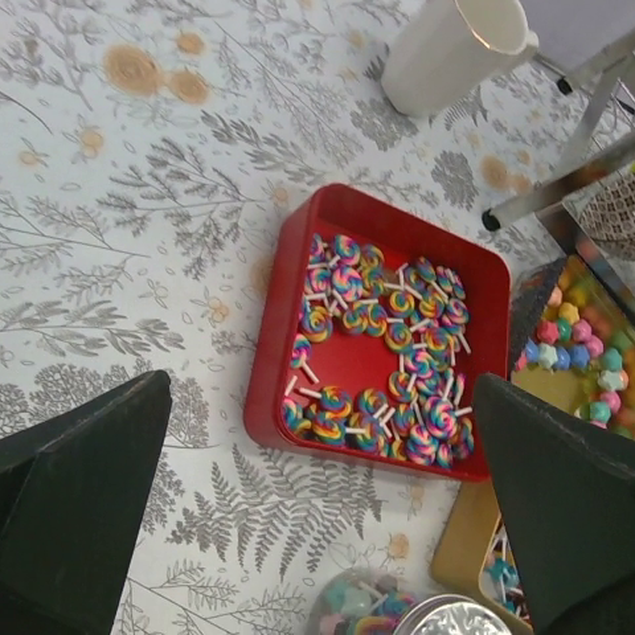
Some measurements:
the red tray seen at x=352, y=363 ahead of fingertips along the gripper's axis: 15.2 centimetres
depth at the silver lid: 27.9 centimetres
the silver lid horizontal side vs hand: right
